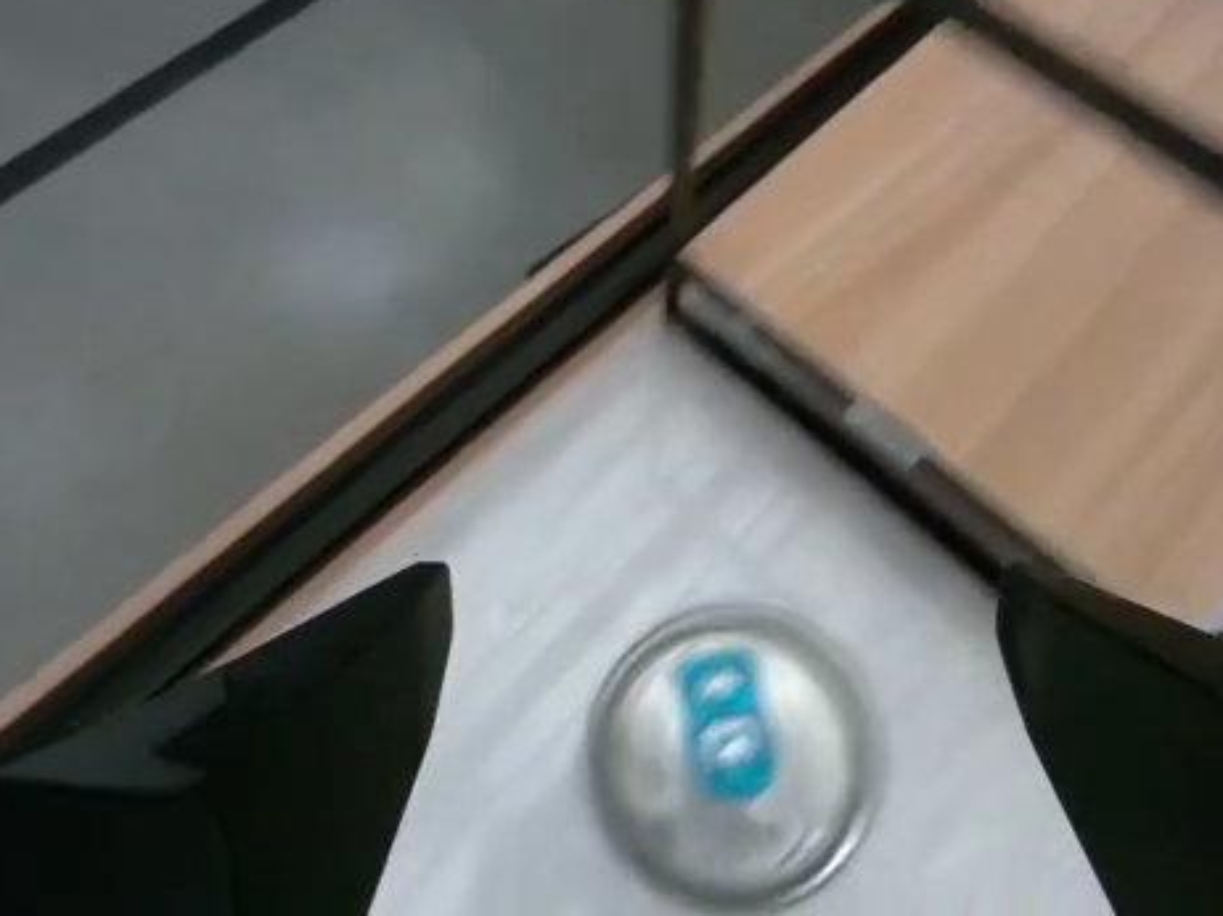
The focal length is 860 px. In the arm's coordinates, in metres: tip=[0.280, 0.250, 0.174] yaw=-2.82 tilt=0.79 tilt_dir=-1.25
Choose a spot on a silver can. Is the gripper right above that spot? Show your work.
Silver can: pixel (731, 742)
Where the gripper would land: (667, 747)
Gap right in the image ≈ 0.020 m
Gap up in the image ≈ 0.002 m
Image right, in the arm's axes = (cos(yaw), sin(yaw)) = (cos(-2.82), sin(-2.82)) = (-0.949, -0.316)
Image up, in the arm's axes = (-sin(yaw), cos(yaw)) = (0.316, -0.949)
Move = gap right · image right + gap up · image up = 0.020 · (-0.949, -0.316) + 0.002 · (0.316, -0.949) = (-0.018, -0.008) m
Goal = tip + move = (0.280, 0.250) + (-0.018, -0.008) = (0.262, 0.242) m
Distance to move = √((-0.018)² + (-0.008)²) = 0.01970 m
Lined up (within 0.02 m)? 0.01970 < 0.02, so yes
